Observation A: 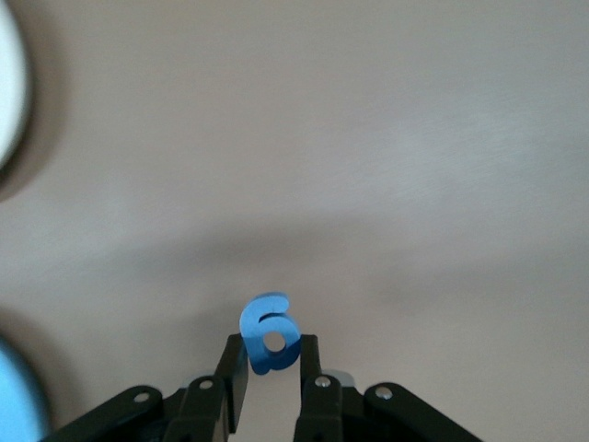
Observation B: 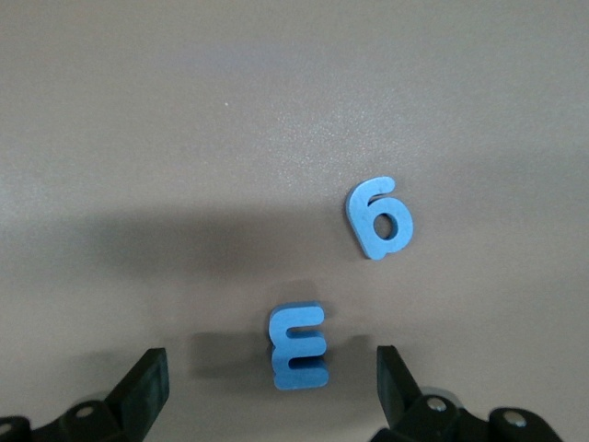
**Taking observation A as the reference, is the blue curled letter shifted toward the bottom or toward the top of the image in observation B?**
toward the top

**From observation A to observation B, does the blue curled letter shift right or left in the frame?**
right

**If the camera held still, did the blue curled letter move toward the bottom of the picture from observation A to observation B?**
no

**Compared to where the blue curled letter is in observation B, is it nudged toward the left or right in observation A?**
left

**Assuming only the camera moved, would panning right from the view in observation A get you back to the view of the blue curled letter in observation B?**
no

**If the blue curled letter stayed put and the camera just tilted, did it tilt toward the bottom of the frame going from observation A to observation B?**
yes

